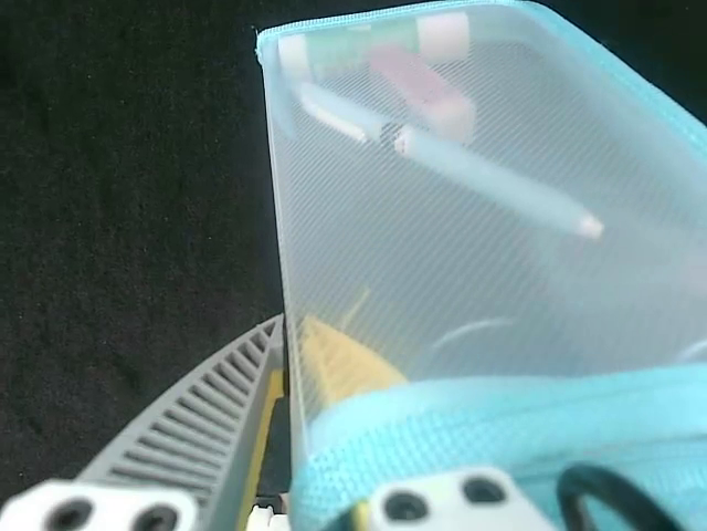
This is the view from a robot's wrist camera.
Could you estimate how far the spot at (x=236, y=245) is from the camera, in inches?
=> around 9.4 inches
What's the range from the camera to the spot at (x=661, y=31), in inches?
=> around 8.4 inches
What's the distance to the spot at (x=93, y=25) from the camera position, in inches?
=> around 8.3 inches
